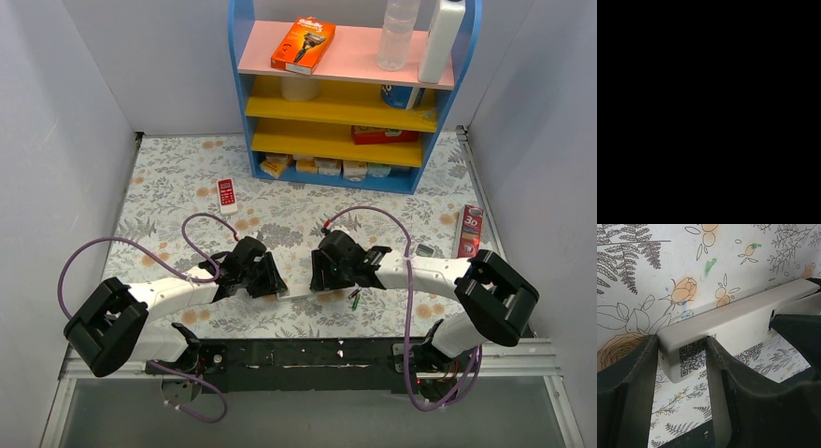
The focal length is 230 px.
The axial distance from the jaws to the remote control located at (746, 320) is 2.0 cm.
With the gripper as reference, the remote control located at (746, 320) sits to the right.
